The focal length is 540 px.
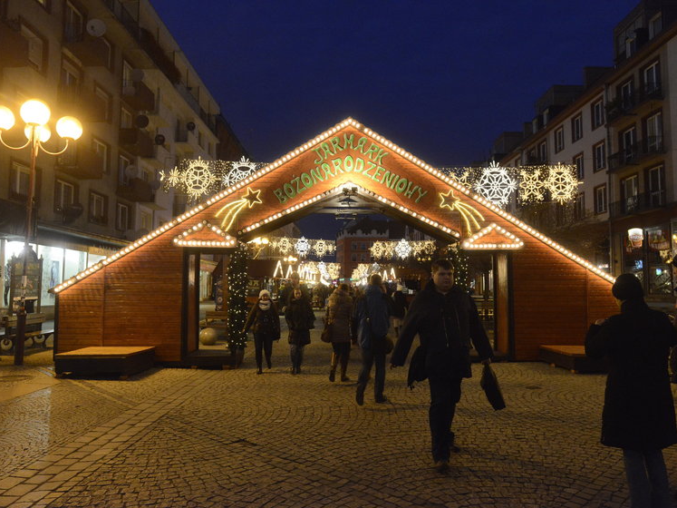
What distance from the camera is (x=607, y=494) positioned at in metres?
4.39

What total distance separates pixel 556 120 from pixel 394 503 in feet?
133

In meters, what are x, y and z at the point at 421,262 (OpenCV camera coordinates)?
(5.17, 0.53, 33.33)

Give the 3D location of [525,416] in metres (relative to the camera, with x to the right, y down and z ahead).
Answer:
(2.44, 2.12, 6.99)

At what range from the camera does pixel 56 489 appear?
465 centimetres

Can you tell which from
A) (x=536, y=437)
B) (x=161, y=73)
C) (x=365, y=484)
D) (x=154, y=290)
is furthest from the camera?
(x=161, y=73)

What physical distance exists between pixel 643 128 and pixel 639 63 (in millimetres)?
3474

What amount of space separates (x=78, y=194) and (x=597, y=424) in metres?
24.1

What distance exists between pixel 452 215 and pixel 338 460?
829cm

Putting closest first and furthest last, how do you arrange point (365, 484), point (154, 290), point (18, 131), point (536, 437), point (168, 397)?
point (365, 484) → point (536, 437) → point (168, 397) → point (154, 290) → point (18, 131)

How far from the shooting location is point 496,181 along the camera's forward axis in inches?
531

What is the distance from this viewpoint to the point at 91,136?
82.6 ft

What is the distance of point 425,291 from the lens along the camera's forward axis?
5210mm

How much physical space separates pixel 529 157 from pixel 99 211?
31.8 m

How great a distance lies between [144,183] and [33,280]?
15.0 meters

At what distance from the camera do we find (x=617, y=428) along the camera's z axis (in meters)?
3.63

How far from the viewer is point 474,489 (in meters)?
4.51

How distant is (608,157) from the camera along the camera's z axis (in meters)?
31.8

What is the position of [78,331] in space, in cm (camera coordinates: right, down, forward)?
(-562, 167, 1174)

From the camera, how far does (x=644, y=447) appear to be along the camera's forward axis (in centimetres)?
354

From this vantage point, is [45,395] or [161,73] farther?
[161,73]

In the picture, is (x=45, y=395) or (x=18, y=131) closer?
(x=45, y=395)

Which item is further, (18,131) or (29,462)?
(18,131)
